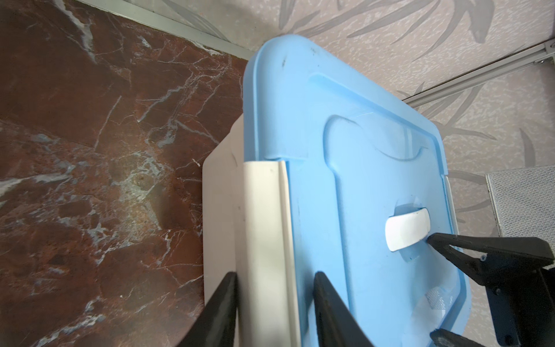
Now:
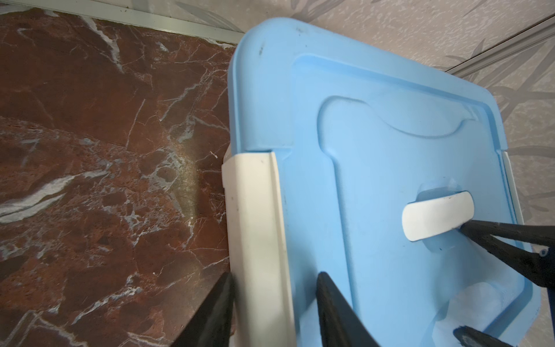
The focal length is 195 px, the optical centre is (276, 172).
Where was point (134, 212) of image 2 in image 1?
[101, 225]
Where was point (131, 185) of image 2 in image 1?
[98, 193]
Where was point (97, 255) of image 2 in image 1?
[47, 279]
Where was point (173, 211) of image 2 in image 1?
[147, 223]
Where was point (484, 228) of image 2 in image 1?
[445, 240]
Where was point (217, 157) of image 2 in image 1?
[199, 165]
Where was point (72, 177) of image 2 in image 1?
[18, 181]
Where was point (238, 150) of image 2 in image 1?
moved
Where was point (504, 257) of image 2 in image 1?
[458, 262]
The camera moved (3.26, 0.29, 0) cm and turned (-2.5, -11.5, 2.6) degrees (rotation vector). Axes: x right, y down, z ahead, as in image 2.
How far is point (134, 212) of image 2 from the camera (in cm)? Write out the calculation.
Same point in image 1: (101, 225)
Lens distortion: small
Corrected for the turn = (101, 225) rotated by (2.5, 11.5, -2.6) degrees = (165, 215)
Shift in x = 165 - 134 = 31 px
Pixels from centre = 165 - 276 = -111 px
Depth = (focal length × move right - pixels from centre × move ahead) / shift = (195 × 3.26 - (-111) × 0) / 31 = (635.7 - 0) / 31 = 635.7 / 31 = 20.5 cm
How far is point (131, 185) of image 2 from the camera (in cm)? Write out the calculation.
Same point in image 1: (98, 193)
Lens distortion: small
Corrected for the turn = (98, 193) rotated by (2.5, 11.5, -2.6) degrees = (161, 188)
Shift in x = 161 - 131 = 30 px
Pixels from centre = 161 - 276 = -115 px
Depth = (focal length × move right - pixels from centre × move ahead) / shift = (195 × 3.26 - (-115) × 0) / 30 = (635.7 - 0) / 30 = 635.7 / 30 = 21.2 cm
